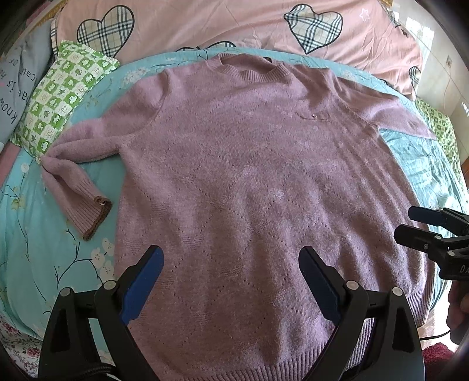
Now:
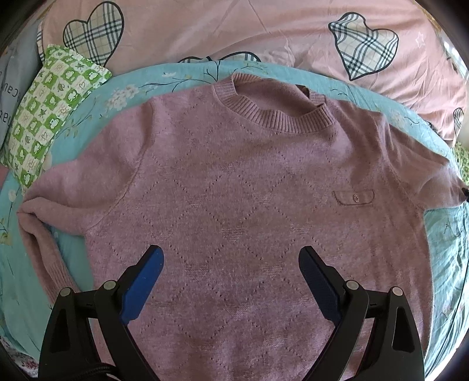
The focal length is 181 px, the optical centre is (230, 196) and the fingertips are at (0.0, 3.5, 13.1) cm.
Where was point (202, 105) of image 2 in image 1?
[200, 72]
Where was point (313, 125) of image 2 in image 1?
[275, 76]
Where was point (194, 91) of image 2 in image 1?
[193, 65]
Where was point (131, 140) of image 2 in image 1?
[153, 93]
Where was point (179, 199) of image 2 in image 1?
[193, 118]
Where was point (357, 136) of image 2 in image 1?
[310, 83]
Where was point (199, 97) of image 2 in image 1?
[197, 68]
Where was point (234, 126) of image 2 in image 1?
[224, 80]
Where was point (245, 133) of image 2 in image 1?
[231, 83]
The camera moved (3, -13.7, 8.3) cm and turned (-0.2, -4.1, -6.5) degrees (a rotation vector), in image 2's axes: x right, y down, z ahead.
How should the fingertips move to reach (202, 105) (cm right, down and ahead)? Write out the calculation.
In image 1: (200, 72)
Lens distortion: too large to triangulate
Estimated depth: about 23.1 cm
Right of the camera: about -4.0 cm
Down from the camera: about -12.8 cm
From the fingertips = (right, down, depth) - fingertips = (-4.0, -12.8, 23.1) - (0.0, 3.5, 13.1) = (-4.0, -16.3, 10.0) cm
Between the fingers? no
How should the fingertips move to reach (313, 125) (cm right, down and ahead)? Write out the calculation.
In image 1: (275, 76)
Lens distortion: too large to triangulate
Estimated depth: about 21.3 cm
Right of the camera: about 11.2 cm
Down from the camera: about -9.6 cm
From the fingertips = (right, down, depth) - fingertips = (11.2, -9.6, 21.3) - (0.0, 3.5, 13.1) = (11.2, -13.1, 8.2) cm
Between the fingers? no
